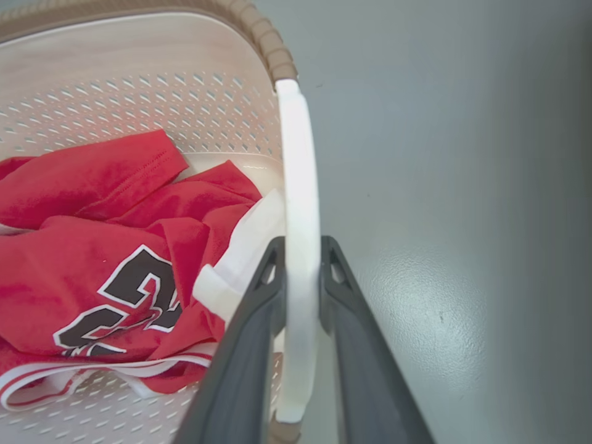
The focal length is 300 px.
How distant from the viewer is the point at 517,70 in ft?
0.733

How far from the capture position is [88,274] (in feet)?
0.562

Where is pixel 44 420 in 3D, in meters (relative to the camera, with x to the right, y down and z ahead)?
(-0.147, 0.117, 0.166)

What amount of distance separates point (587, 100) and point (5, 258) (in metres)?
0.410

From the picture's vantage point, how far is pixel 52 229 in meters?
0.175

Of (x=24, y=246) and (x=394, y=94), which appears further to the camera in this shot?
(x=394, y=94)

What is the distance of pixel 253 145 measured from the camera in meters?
0.227

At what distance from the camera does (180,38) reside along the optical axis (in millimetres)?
157

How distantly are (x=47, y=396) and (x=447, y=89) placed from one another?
0.357m

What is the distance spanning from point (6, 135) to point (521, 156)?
0.375m

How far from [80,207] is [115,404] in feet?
0.435

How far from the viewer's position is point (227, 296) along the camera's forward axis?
0.147m

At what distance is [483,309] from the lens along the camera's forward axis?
0.726 ft

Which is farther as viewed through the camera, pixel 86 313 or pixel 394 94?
pixel 394 94

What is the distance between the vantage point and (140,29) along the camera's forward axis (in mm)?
154

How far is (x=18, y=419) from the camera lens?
16.3cm

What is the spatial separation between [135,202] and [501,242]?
0.271m

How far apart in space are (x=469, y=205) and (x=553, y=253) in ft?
0.208

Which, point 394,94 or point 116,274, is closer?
point 116,274

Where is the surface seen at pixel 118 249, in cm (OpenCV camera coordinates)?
(-10.6, 1.6, 17.7)

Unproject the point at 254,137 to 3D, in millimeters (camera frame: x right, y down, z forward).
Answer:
(-30, -61, 217)
